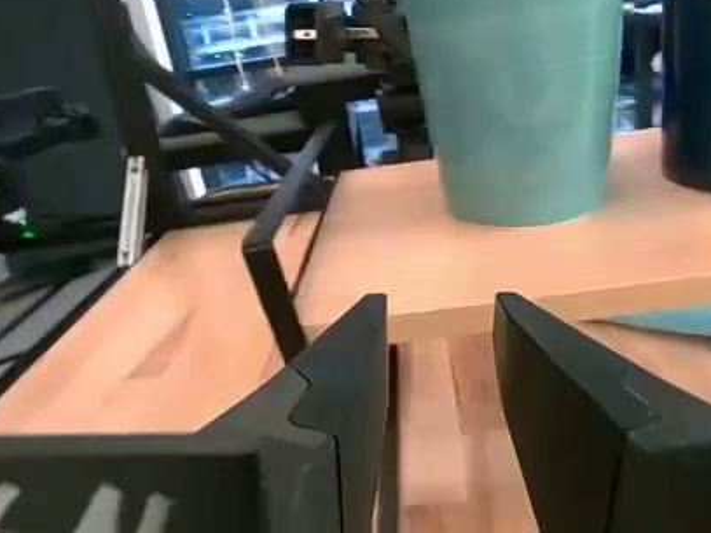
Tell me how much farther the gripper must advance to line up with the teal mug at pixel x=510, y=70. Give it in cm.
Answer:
12.8 centimetres.
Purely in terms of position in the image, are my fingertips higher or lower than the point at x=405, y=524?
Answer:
Higher.
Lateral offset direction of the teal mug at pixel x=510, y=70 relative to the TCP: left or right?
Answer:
Right.
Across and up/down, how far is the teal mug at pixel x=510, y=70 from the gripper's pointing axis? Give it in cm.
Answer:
Right by 3.4 centimetres / up by 3.3 centimetres.
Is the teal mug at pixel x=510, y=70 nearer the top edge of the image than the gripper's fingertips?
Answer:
Yes.
